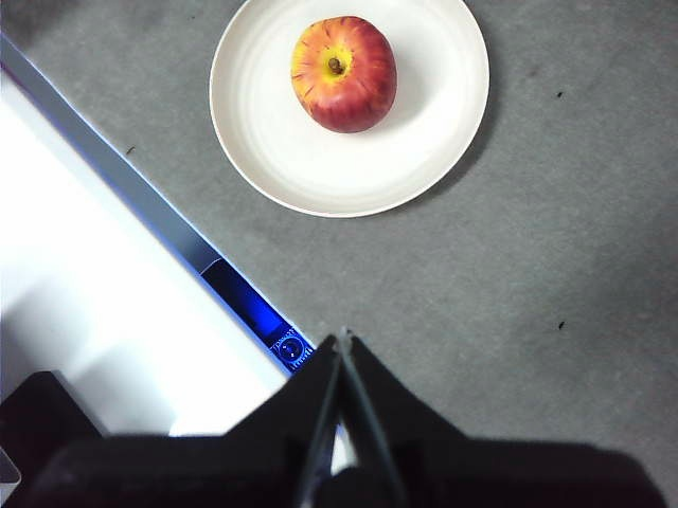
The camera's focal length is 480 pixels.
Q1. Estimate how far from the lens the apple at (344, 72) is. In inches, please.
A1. Roughly 12.1 in.

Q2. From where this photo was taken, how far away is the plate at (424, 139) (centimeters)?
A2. About 35.1 cm.

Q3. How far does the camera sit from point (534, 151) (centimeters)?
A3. About 34.4 cm from the camera.

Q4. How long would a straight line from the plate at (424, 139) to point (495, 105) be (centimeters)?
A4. Just about 5.8 cm.

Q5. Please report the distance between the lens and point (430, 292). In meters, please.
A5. About 0.339 m from the camera.

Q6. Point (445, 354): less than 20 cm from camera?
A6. nope

